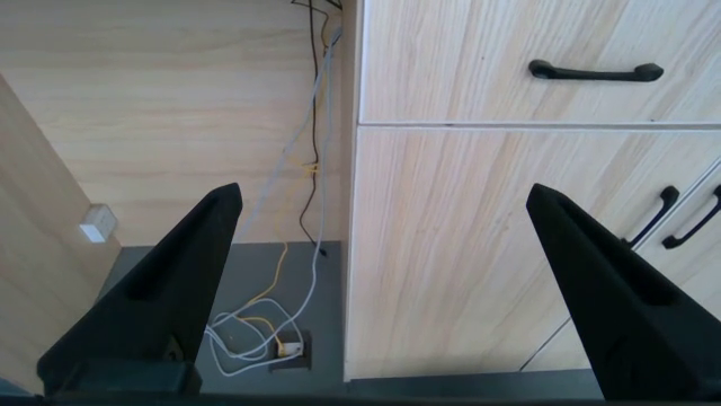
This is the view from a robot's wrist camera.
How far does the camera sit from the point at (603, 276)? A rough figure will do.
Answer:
0.09 metres
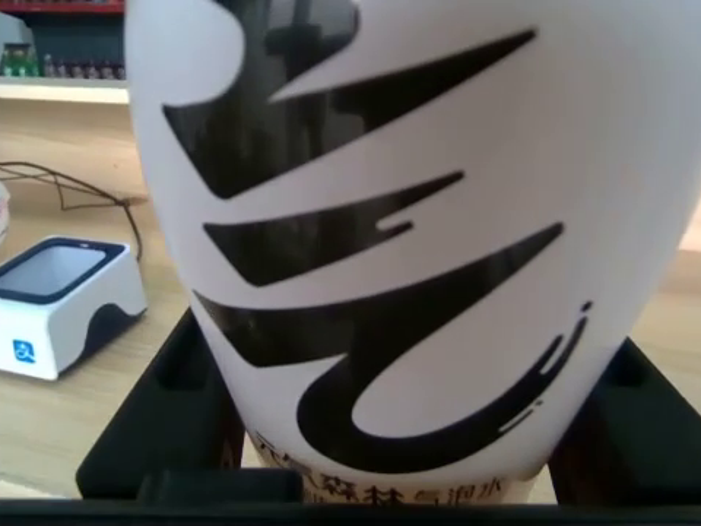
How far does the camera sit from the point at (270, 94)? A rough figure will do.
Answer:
0.05 metres
